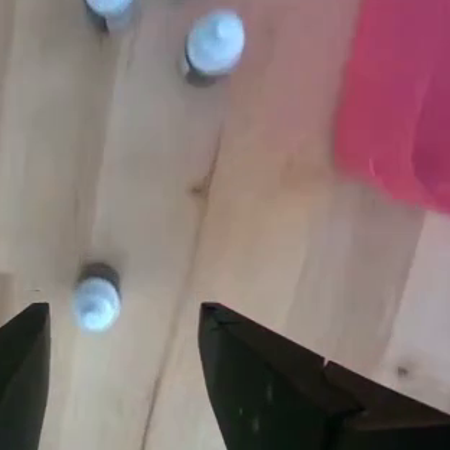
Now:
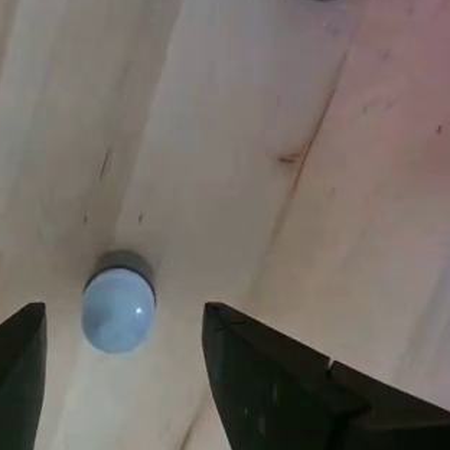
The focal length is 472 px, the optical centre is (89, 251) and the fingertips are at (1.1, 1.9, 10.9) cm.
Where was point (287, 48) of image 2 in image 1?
[186, 118]
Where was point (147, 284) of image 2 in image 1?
[114, 286]
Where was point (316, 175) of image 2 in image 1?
[217, 199]
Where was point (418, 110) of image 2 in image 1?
[275, 149]
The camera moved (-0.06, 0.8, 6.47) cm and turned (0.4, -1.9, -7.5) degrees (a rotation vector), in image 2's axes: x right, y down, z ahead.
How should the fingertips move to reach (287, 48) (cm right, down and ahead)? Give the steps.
In image 1: (186, 118)
Lens distortion: small
Corrected for the turn = (186, 118) rotated by (-0.4, 1.9, 7.5) degrees = (219, 135)
Parallax in y = 135 − 48 = 87 px
Pixels from centre = 135 − 251 = -116 px
Depth = (focal length × move down − pixels from centre × move ahead) ÷ parallax = (472 × 0.8 − (-116) × 6.47) ÷ 87 = (377.6 − (-750.52)) ÷ 87 = 1128.12 ÷ 87 = 13.0 cm
Right of the camera = (x − centre x) × depth ÷ focal length = (287 − 89) × 13.0 ÷ 472 = 5.5 cm
Down from the camera = (y − centre y) × depth ÷ focal length = (48 − 251) × 13.0 ÷ 472 = -5.6 cm
From the fingertips = (right, down, depth) − fingertips = (5.5, -5.6, 13.0) − (1.1, 1.9, 10.9) = (4.4, -7.5, 2.1) cm
Would closing now pinch that exact spot? no
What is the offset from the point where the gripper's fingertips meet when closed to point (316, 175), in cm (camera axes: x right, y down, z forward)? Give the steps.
In image 1: (217, 199)
Lens distortion: small
Corrected for the turn = (217, 199) rotated by (-0.4, 1.9, 7.5) degrees = (239, 220)
Parallax in x = 239 − 316 = -77 px
Pixels from centre = 239 − 89 = 150 px
Depth = (focal length × move right − pixels from centre × move ahead) ÷ parallax = (472 × (-0.06) − 150 × 6.47) ÷ (-77) = (-28.32 − 970.5) ÷ (-77) = -998.82 ÷ (-77) = 13.0 cm
Right of the camera = (x − centre x) × depth ÷ focal length = (316 − 89) × 13.0 ÷ 472 = 6.3 cm
Down from the camera = (y − centre y) × depth ÷ focal length = (175 − 251) × 13.0 ÷ 472 = -2.1 cm
From the fingertips = (right, down, depth) − fingertips = (6.3, -2.1, 13.0) − (1.1, 1.9, 10.9) = (5.2, -4.0, 2.1) cm
Would closing now pinch that exact spot? no
